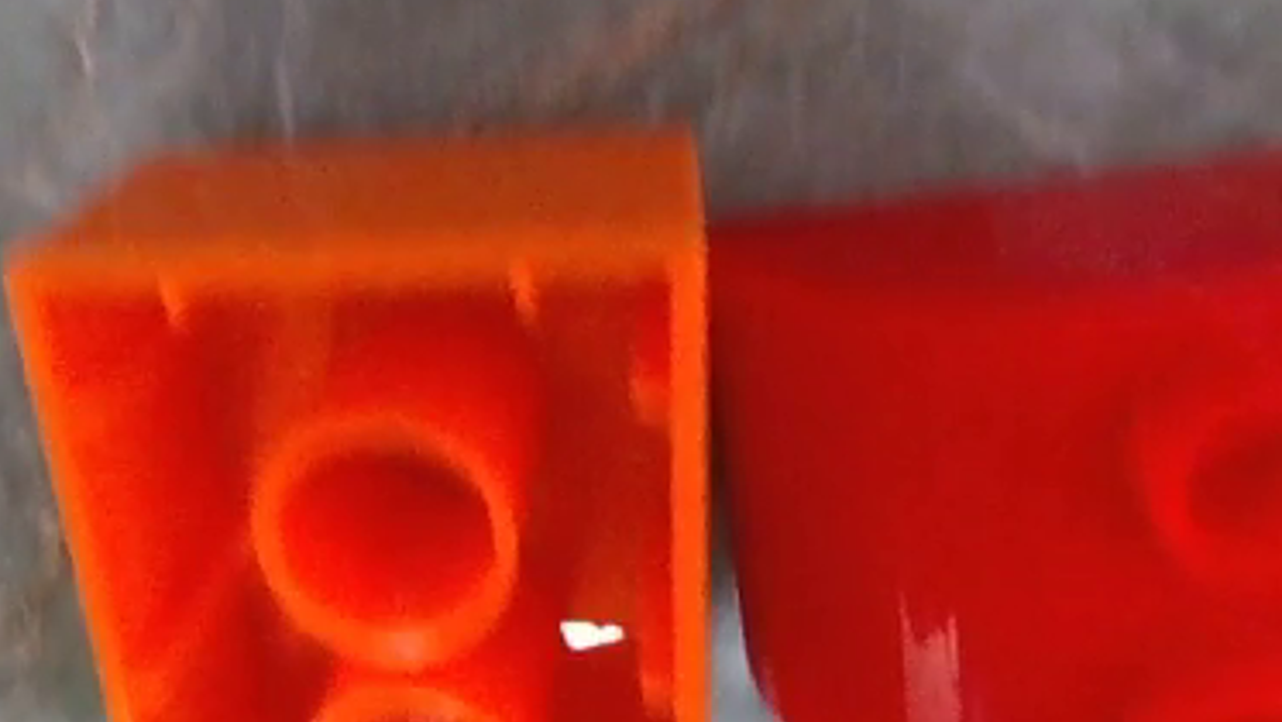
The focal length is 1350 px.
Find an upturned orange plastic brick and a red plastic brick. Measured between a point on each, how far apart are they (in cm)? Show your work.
Upturned orange plastic brick: pixel (390, 675), depth ≈ 7.0 cm
Red plastic brick: pixel (1146, 538), depth ≈ 6.5 cm
Difference in the image plane ≈ 3.8 cm
Depth difference = 7.0 − 6.5 = 0.5 cm
Distance = √(difference in the image plane² + depth difference²) = √(3.8² + 0.5²) = 3.8 cm
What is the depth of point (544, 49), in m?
0.078
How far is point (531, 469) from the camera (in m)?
0.069
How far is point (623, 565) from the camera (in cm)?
7.6
